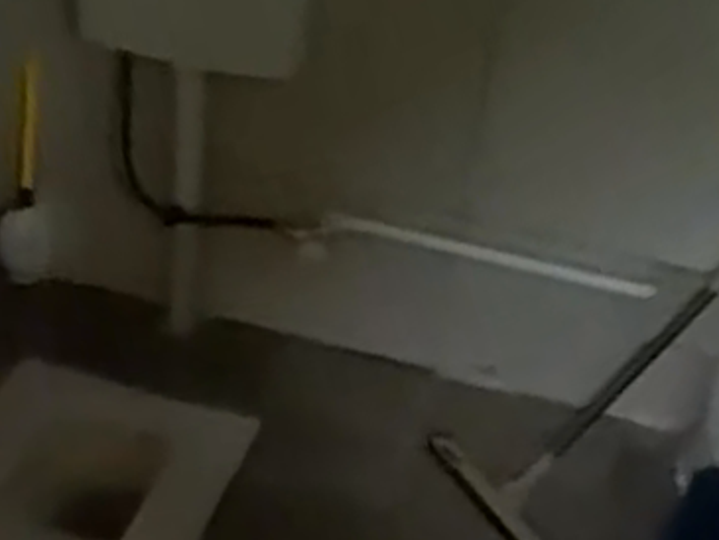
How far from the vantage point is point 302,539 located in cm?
185.6

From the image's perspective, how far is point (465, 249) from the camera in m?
2.01

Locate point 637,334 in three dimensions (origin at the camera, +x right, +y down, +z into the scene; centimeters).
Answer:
(41.2, 9.5, 209.4)

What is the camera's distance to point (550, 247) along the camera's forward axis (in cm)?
201.0

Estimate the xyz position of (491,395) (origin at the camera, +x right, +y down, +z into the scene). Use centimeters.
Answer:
(19.7, 18.7, 210.1)

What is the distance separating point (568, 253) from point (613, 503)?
37.9 cm

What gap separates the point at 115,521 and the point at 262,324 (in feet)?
1.19

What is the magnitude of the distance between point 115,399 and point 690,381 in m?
0.82

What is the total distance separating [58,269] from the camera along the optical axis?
7.130 ft

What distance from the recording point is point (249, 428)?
200.3 cm

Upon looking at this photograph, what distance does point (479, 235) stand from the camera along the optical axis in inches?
79.18

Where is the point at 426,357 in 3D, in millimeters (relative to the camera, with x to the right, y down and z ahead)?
(102, 134, 2153)

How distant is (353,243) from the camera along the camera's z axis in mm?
1999

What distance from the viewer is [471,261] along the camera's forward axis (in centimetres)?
201.7

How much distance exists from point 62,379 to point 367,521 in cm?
48.6

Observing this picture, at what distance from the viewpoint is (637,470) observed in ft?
6.75

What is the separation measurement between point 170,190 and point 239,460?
39.1cm
